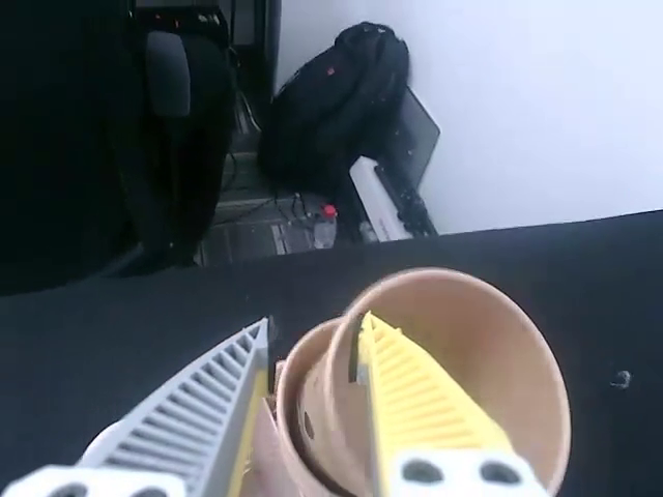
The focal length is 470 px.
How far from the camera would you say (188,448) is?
0.081 meters

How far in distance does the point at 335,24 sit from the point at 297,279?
1.163 m

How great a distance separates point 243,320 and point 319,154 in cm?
93.2

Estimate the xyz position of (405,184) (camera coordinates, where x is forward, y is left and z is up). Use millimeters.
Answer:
(1244, -227, 152)

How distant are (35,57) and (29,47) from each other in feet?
0.039

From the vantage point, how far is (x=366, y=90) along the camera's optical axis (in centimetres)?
119.8

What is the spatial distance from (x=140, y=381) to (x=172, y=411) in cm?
29.8

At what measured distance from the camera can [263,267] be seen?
0.438 m

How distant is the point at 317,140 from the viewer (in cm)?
126.3

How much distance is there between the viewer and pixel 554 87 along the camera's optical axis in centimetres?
78.1

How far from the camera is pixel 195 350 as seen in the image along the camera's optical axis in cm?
37.8

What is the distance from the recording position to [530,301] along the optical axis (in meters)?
0.445

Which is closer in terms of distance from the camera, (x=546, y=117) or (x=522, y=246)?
(x=522, y=246)

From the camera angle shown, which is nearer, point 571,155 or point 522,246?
point 522,246

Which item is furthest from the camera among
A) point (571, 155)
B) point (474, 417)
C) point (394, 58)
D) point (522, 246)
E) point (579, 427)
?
point (394, 58)

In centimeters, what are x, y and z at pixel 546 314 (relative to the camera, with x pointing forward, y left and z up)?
(43.8, -21.0, -6.7)

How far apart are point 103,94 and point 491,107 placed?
0.713 meters

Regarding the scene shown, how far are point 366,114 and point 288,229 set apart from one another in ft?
1.211

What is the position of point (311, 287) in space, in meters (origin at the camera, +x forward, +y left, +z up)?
(0.430, 0.008, -0.041)

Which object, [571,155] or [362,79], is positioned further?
[362,79]

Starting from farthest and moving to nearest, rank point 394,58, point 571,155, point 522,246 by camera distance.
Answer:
point 394,58, point 571,155, point 522,246

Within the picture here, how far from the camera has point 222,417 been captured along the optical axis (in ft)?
0.292

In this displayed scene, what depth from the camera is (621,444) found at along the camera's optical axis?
36.6cm
